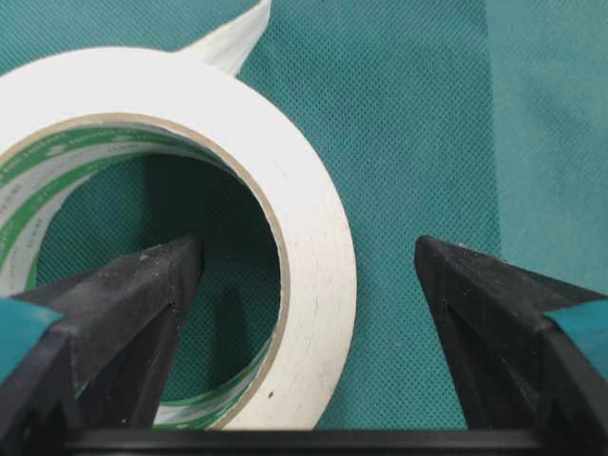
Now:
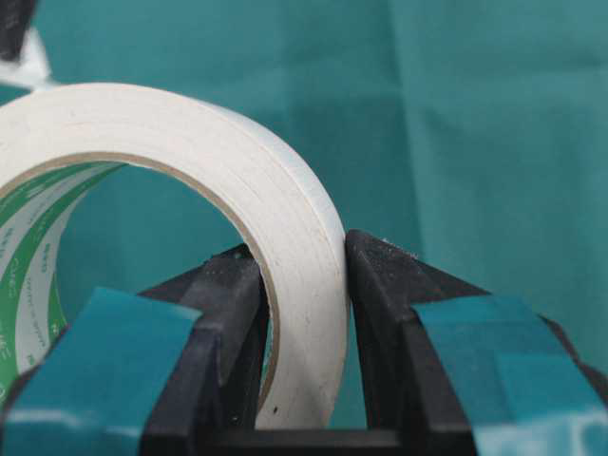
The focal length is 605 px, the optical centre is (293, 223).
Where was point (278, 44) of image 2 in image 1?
out of view
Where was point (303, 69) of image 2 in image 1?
out of view
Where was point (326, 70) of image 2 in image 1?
out of view
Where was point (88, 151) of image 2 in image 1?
moved
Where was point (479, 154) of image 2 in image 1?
out of view
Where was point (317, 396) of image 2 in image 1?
moved
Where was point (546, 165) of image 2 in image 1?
out of view
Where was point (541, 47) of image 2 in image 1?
out of view
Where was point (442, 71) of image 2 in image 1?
out of view
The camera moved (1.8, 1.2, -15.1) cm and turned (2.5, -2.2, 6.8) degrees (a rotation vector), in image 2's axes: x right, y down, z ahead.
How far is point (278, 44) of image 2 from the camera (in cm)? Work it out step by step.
Match in image 1: out of view, so can't triangulate
Depth ≈ 33.4 cm
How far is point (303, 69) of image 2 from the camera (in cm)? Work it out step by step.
Match in image 1: out of view, so can't triangulate
Depth ≈ 33.2 cm
